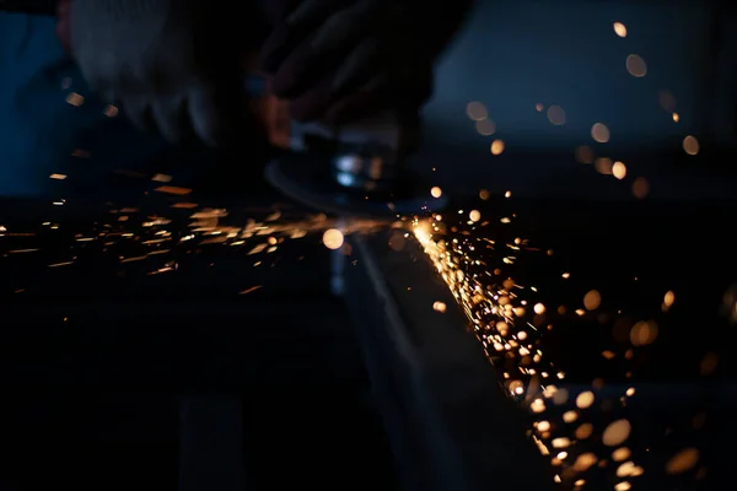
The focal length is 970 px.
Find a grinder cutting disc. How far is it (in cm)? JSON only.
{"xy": [344, 199], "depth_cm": 64.8}
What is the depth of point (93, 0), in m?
0.75
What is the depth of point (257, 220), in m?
0.65
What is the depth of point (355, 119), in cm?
68.3
